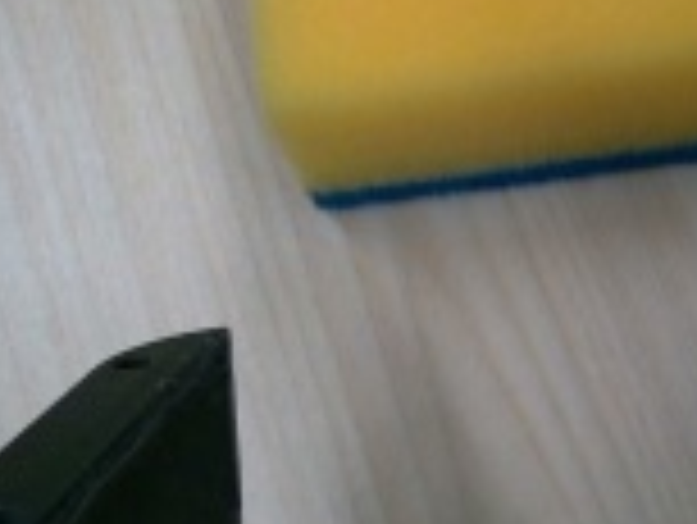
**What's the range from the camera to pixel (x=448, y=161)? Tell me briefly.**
The distance from the camera to pixel (x=448, y=161) is 0.135m.

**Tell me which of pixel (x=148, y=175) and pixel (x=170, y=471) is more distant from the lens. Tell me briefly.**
Of pixel (x=148, y=175) and pixel (x=170, y=471), the more distant from the viewpoint is pixel (x=148, y=175).

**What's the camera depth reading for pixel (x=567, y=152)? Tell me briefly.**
Pixel (x=567, y=152) appears at a camera distance of 0.135m.

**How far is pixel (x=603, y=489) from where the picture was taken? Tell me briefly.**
The distance from the camera to pixel (x=603, y=489) is 0.131m.

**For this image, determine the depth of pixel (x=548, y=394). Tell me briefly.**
Along the camera's viewing axis, pixel (x=548, y=394) is 0.136m out.

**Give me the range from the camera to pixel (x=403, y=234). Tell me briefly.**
The camera sees pixel (x=403, y=234) at a depth of 0.146m.

